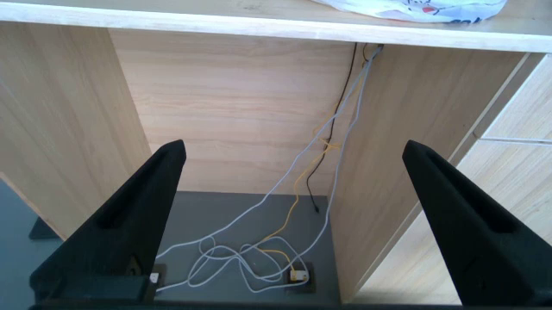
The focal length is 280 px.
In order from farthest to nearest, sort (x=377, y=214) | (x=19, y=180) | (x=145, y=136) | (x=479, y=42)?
(x=145, y=136) > (x=377, y=214) > (x=19, y=180) > (x=479, y=42)

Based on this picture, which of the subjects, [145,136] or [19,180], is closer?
[19,180]

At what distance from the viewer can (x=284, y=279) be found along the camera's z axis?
1.110 m

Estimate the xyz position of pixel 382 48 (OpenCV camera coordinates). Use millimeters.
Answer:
(286, -303, 796)

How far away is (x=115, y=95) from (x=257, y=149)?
513 millimetres

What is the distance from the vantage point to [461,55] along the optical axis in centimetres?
47.8

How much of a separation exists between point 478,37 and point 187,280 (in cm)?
112.1

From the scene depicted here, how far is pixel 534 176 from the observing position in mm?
459

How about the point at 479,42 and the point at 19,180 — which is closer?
the point at 479,42

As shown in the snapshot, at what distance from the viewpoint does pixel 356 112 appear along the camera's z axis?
96.9 centimetres

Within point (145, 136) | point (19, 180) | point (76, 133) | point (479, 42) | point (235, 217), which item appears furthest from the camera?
point (235, 217)

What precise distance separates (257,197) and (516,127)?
3.388ft

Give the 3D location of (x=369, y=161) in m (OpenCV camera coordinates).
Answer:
(0.268, 0.005, 0.848)

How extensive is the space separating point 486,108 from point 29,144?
30.14 inches

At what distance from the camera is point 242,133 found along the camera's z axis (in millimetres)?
1087

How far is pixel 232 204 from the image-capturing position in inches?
51.17

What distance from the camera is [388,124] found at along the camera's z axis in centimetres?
73.6

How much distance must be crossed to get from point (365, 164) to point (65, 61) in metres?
0.802

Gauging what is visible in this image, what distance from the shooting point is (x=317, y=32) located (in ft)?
0.939

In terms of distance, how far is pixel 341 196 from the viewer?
43.70 inches

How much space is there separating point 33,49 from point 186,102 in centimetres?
46.2

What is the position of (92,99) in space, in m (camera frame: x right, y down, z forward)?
(-0.469, -0.154, 0.741)

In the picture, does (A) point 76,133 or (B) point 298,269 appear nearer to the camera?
(A) point 76,133
